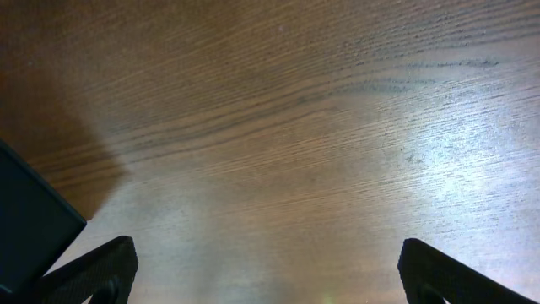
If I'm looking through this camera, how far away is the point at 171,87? roughly 19.3 centimeters
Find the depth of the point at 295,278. roughly 29.8 centimeters
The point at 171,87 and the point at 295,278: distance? roughly 23.3 centimeters
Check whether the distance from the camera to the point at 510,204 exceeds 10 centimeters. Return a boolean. true
